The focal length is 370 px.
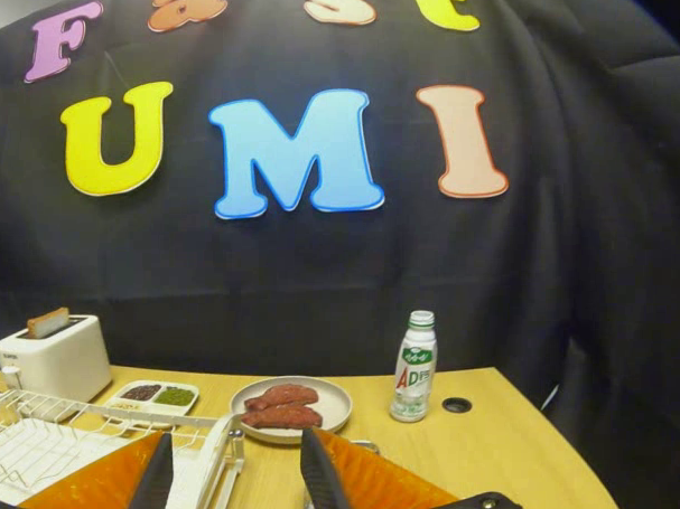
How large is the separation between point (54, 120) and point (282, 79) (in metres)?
0.588

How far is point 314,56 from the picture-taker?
2.372 feet

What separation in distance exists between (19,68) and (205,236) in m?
0.874

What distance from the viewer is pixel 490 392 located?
0.647 m

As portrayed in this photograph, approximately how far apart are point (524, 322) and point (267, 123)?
2.503ft

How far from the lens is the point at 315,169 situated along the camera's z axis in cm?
73.1

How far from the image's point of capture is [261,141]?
721 mm

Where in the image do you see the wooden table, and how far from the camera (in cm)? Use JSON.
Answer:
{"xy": [492, 454], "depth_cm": 43.0}

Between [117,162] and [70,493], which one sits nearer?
[70,493]

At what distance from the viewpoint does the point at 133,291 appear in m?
0.706

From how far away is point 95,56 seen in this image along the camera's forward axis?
678 mm

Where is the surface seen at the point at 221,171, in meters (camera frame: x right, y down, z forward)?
(-0.236, -0.202, 0.718)

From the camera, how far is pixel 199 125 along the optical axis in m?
0.711

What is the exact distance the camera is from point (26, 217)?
66.5 cm

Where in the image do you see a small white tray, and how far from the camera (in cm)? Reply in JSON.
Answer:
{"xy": [156, 395], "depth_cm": 55.4}

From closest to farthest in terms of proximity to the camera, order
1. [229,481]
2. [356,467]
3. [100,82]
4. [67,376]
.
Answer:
1. [356,467]
2. [229,481]
3. [67,376]
4. [100,82]

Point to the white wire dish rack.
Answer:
[44, 439]

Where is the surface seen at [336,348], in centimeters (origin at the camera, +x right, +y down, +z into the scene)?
(-0.1, 22.4, 75.0)

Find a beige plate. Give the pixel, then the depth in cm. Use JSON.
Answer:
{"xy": [329, 398], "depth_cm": 60.8}

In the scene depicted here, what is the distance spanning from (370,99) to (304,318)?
55.4 cm

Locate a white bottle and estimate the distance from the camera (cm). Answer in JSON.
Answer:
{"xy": [415, 366], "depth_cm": 53.0}

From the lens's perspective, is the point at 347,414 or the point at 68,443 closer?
the point at 68,443

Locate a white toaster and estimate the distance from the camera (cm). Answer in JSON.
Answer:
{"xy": [55, 357], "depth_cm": 42.4}
